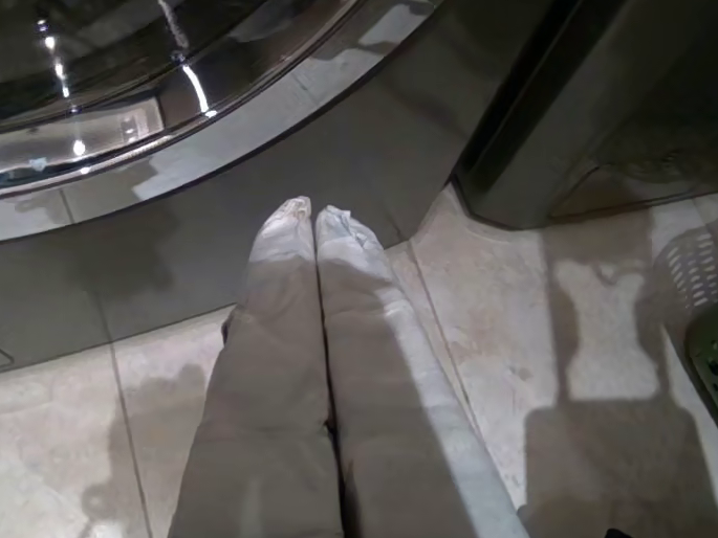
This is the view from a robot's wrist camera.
**Question:** which one is more distant the surface at (x=545, y=57) or the surface at (x=683, y=300)
A: the surface at (x=545, y=57)
B: the surface at (x=683, y=300)
**Answer:** B

**Question:** Which is the more faraway one, the surface at (x=41, y=517) or the surface at (x=585, y=229)?
A: the surface at (x=41, y=517)
B: the surface at (x=585, y=229)
**Answer:** B

**Question:** Which one's nearer, the surface at (x=492, y=256) or the surface at (x=227, y=126)?
A: the surface at (x=492, y=256)
B: the surface at (x=227, y=126)
**Answer:** B

**Question:** So how far away from us is the surface at (x=497, y=348) in this picture?
A: 0.73 m
B: 1.26 m
C: 2.17 m
D: 3.73 m
**Answer:** A

**Question:** Based on this photo, what's the distance between the surface at (x=545, y=57) and the surface at (x=227, y=126)?
A: 0.29 m
B: 0.43 m
**Answer:** A

